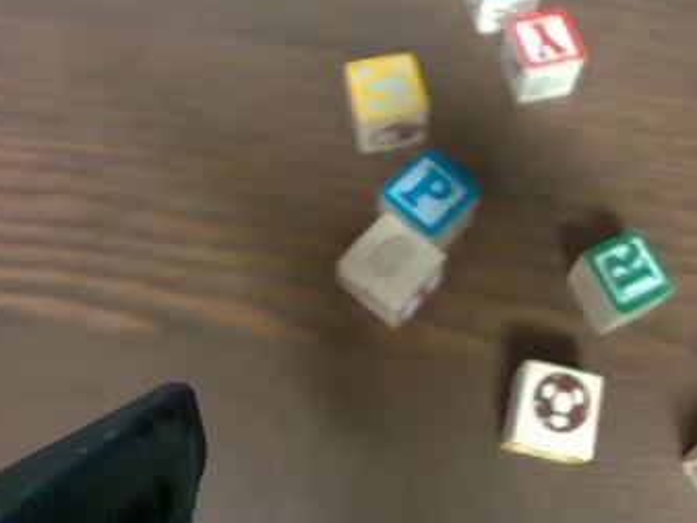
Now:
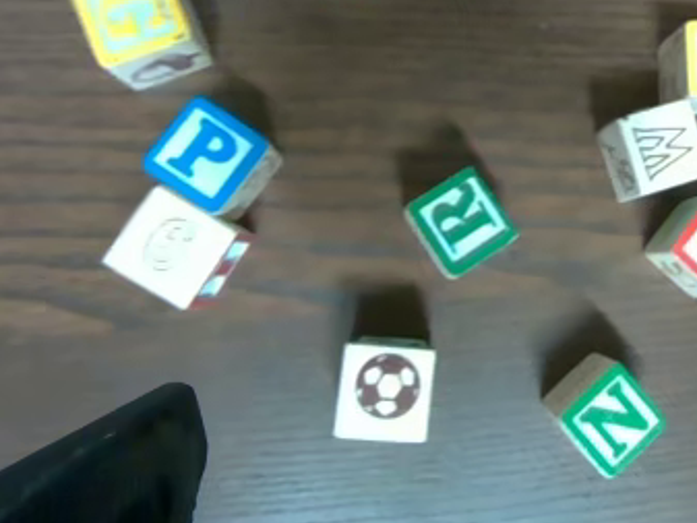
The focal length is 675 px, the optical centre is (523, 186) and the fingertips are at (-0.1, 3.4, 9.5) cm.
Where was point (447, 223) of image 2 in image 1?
[616, 271]
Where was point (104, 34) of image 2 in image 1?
[365, 97]
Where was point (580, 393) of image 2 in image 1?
out of view
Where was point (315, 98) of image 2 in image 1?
[500, 177]
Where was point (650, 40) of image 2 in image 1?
out of view
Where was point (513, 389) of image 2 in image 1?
[656, 443]
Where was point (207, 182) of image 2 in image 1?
[427, 214]
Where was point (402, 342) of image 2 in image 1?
[572, 367]
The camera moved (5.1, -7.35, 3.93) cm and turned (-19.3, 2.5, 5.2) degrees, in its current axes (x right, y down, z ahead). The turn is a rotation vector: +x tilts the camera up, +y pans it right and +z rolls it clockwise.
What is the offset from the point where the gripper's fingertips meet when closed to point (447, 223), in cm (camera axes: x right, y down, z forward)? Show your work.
Same point in image 1: (616, 271)
Lens distortion: small
Corrected for the turn = (616, 271) rotated by (19.3, -2.5, -5.2) degrees = (584, 34)
Parallax in y = 34 - 223 = -189 px
Pixels from centre = 34 - 186 = -152 px
Depth = (focal length × move down - pixels from centre × move ahead) / parallax = (675 × (-7.35) - (-152) × 3.93) / (-189) = (-4961.25 - (-597.36)) / (-189) = -4363.89 / (-189) = 23.1 cm
Right of the camera = (x - centre x) × depth / focal length = (447 - 523) × 23.1 / 675 = -2.6 cm
Down from the camera = (y - centre y) × depth / focal length = (223 - 186) × 23.1 / 675 = 1.3 cm
Offset = (right, down, depth) - fingertips = (-2.6, 1.3, 23.1) - (-0.1, 3.4, 9.5) = (-2.5, -2.1, 13.6) cm
Between the fingers? no
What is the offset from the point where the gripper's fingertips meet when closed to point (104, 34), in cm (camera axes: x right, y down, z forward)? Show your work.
Same point in image 1: (365, 97)
Lens distortion: small
Corrected for the turn = (365, 97) rotated by (19.3, -2.5, -5.2) degrees = (295, -139)
Parallax in x = 295 - 104 = 191 px
Pixels from centre = 295 - 523 = -228 px
Depth = (focal length × move right - pixels from centre × move ahead) / parallax = (675 × 5.1 - (-228) × 3.93) / 191 = (3442.5 - (-896.04)) / 191 = 4338.54 / 191 = 22.7 cm
Right of the camera ≈ -14.3 cm
Down from the camera ≈ -5.2 cm
Offset = (right, down, depth) - fingertips = (-14.3, -5.2, 22.7) - (-0.1, 3.4, 9.5) = (-14.2, -8.6, 13.2) cm
Between the fingers? no
